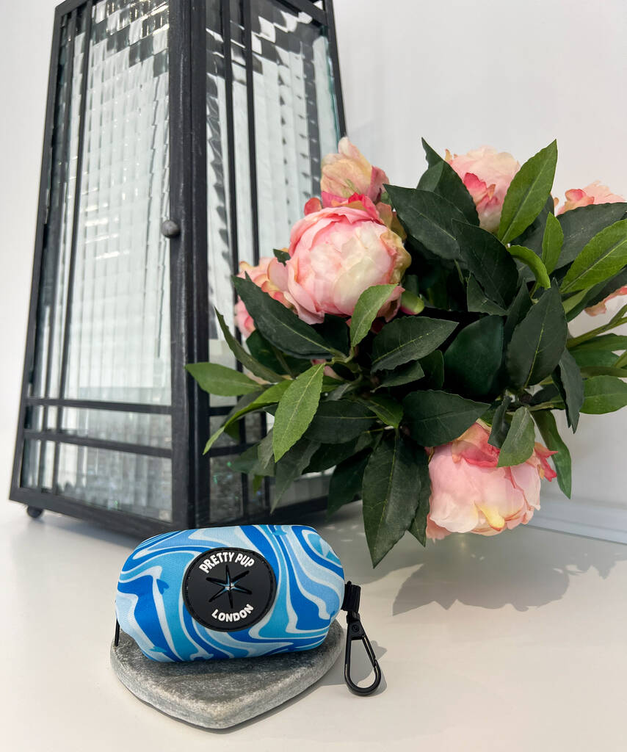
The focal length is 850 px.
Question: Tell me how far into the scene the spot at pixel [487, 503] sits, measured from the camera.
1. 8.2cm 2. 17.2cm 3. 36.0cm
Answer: 3.

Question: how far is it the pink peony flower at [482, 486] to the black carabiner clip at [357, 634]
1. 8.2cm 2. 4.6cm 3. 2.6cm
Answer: 1.

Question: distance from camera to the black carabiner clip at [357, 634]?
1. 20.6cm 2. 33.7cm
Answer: 2.

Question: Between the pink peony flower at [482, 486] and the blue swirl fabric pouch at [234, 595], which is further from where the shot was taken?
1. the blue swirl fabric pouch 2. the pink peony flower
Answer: 2.

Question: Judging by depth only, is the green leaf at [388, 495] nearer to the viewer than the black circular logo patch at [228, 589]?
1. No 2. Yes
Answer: 1.

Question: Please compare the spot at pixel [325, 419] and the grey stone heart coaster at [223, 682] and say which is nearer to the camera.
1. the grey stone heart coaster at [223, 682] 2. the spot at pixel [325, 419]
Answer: 1.

